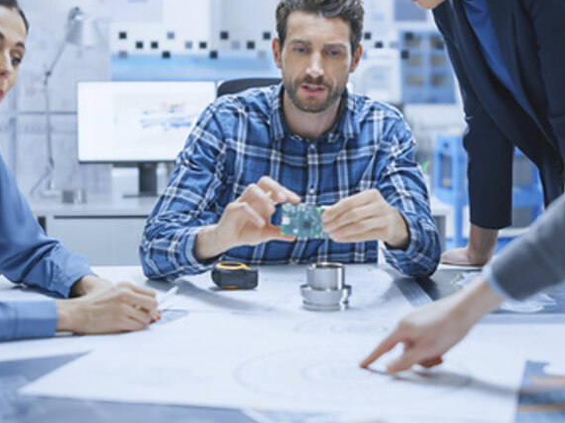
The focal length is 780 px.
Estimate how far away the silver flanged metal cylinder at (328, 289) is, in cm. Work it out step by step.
Edges: (300, 289), (351, 289)
True size: about 9.3 cm
Size in pixels = 351 - 300 = 51 px
Depth = focal length * true size / size in pixels = 780 * 9.3 / 51 = 142.2 cm
